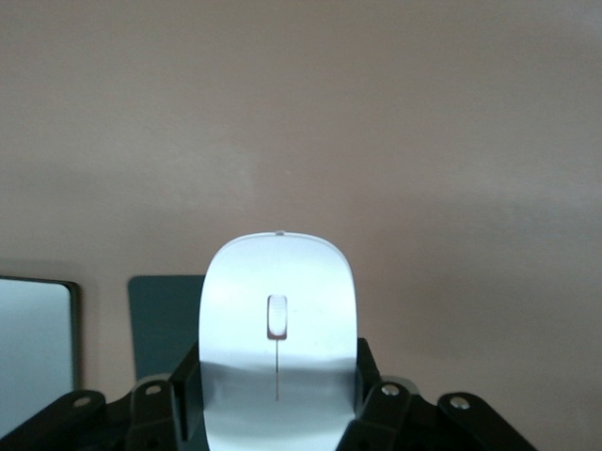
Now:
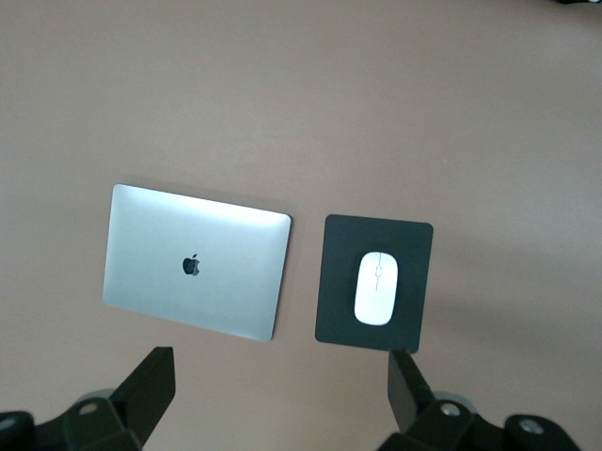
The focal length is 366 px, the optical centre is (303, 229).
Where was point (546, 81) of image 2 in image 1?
[429, 24]
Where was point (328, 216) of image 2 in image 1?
[131, 278]
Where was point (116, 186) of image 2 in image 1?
out of view
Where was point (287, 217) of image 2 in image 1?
[63, 287]
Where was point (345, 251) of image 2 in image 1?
[163, 330]
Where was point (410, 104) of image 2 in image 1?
[223, 89]
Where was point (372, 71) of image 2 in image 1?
[157, 43]
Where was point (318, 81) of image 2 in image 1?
[78, 69]
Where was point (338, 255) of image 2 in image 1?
[153, 337]
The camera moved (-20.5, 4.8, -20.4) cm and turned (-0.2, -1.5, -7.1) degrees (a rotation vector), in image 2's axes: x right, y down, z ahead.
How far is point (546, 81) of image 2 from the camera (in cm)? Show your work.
Match in image 1: (429, 24)
Lens distortion: small
Without the rotation = (429, 24) rotated by (0.2, 1.5, 7.1) degrees = (465, 38)
Disparity in x = 465 − 546 = -81 px
Pixels from centre = 465 − 303 = 162 px
Depth = (focal length × move right − pixels from centre × move ahead) ÷ disparity = (366 × (-20.5) − 162 × (-20.4)) ÷ (-81) = (-7503 − (-3304.8)) ÷ (-81) = -4198.2 ÷ (-81) = 51.8 cm
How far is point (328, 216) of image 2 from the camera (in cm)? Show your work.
Match in image 1: (131, 278)
Lens distortion: small
Without the rotation = (131, 278) rotated by (0.2, 1.5, 7.1) degrees = (138, 255)
Disparity in x = 138 − 328 = -190 px
Pixels from centre = 138 − 303 = -165 px
Depth = (focal length × move right − pixels from centre × move ahead) ÷ disparity = (366 × (-20.5) − (-165) × (-20.4)) ÷ (-190) = (-7503 − 3366) ÷ (-190) = -10869 ÷ (-190) = 57.2 cm
